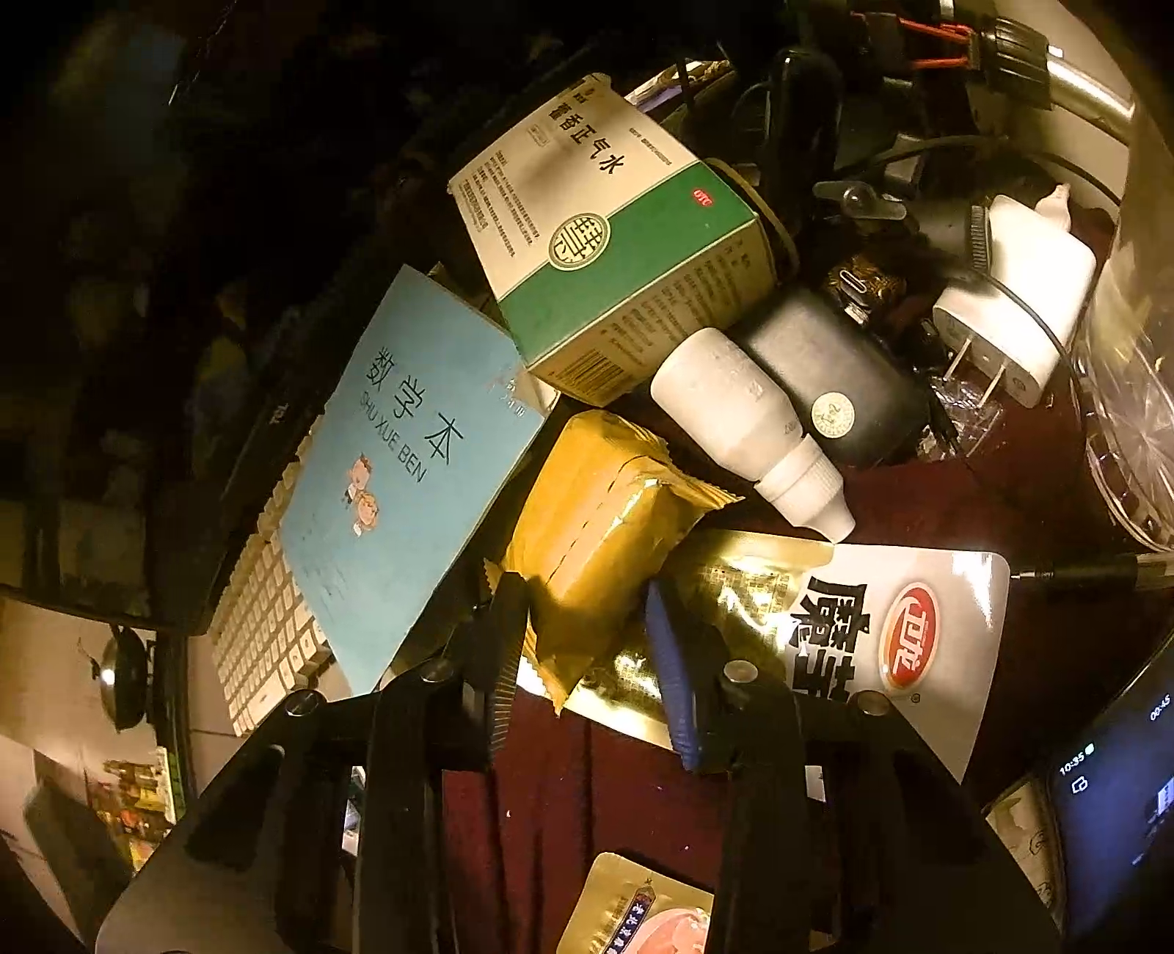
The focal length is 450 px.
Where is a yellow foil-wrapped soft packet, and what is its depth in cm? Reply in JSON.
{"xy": [601, 513], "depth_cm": 10.9}
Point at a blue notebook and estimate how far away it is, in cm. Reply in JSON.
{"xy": [412, 470], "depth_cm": 16.6}
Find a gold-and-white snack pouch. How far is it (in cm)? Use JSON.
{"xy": [880, 631], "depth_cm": 8.6}
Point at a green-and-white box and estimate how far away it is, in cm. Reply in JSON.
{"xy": [607, 241], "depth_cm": 10.0}
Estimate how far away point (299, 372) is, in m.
0.210
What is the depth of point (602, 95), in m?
0.108
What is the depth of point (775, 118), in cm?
7.5
